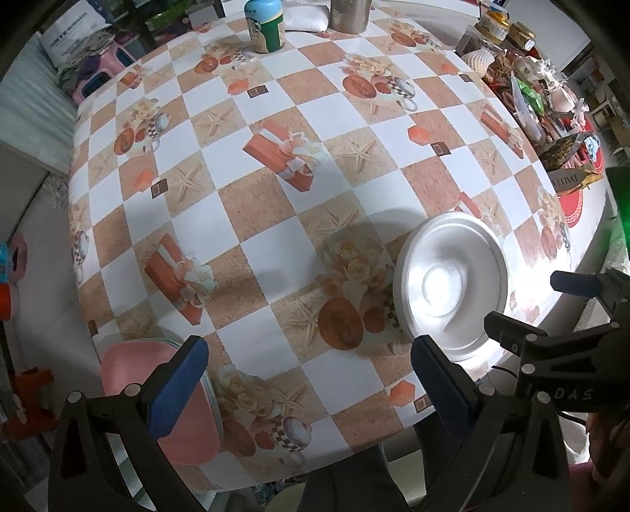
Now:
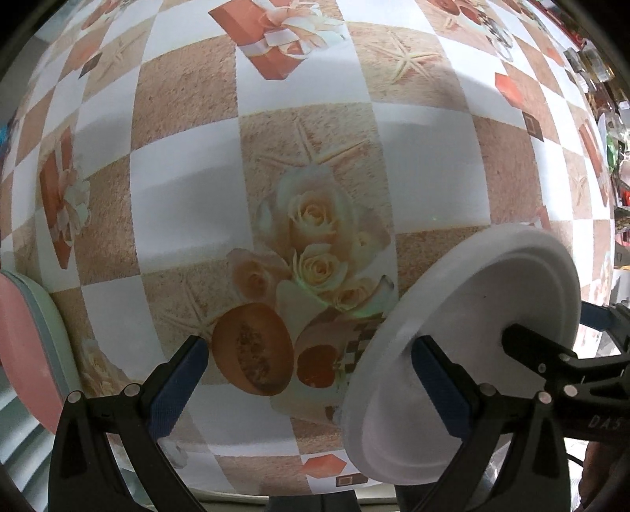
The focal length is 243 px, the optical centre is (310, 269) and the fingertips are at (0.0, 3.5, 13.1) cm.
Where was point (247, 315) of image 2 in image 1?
[332, 305]
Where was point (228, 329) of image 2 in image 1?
[325, 315]
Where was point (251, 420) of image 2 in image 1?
[349, 371]
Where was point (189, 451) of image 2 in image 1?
[313, 423]
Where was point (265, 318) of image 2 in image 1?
[341, 303]
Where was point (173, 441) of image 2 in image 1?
[299, 419]
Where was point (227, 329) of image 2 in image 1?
[324, 316]
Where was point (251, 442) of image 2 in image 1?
[352, 390]
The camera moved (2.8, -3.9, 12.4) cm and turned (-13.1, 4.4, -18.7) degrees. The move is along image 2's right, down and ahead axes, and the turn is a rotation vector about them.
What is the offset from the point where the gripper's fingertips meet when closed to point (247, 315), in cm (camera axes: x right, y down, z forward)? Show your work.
Match in image 1: (332, 305)
Lens distortion: small
Without the rotation = (332, 305) rotated by (13.1, -4.4, 18.7) degrees = (310, 252)
Disparity in x = 310 - 247 = 63 px
Pixels from centre = 310 - 310 = 0 px
Depth = (focal length × move right - pixels from centre × move ahead) / disparity = (243 × 2.8 - 0 × 12.4) / 63 = (680.4 - 0) / 63 = 680.4 / 63 = 10.8 cm
Right of the camera = (x - centre x) × depth / focal length = (247 - 310) × 10.8 / 243 = -2.8 cm
Down from the camera = (y - centre y) × depth / focal length = (315 - 269) × 10.8 / 243 = 2.0 cm
From the fingertips = (right, down, depth) - fingertips = (-2.8, 2.0, 10.8) - (0.0, 3.5, 13.1) = (-2.8, -1.5, -2.3) cm
Is that point where the fingertips would close? no
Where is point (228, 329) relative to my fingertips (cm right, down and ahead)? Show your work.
Match in image 1: (325, 315)
Lens distortion: small
Without the rotation = (325, 315) rotated by (13.1, -4.4, 18.7) degrees = (300, 259)
Disparity in x = 300 - 228 = 72 px
Pixels from centre = 300 - 310 = -10 px
Depth = (focal length × move right - pixels from centre × move ahead) / disparity = (243 × 2.8 - (-10) × 12.4) / 72 = (680.4 - (-124)) / 72 = 804.4 / 72 = 11.2 cm
Right of the camera ≈ -4.0 cm
Down from the camera ≈ 3.0 cm
From the fingertips = (right, down, depth) - fingertips = (-4.0, 3.0, 11.2) - (0.0, 3.5, 13.1) = (-4.0, -0.5, -1.9) cm
Is that point where the fingertips would close? maybe
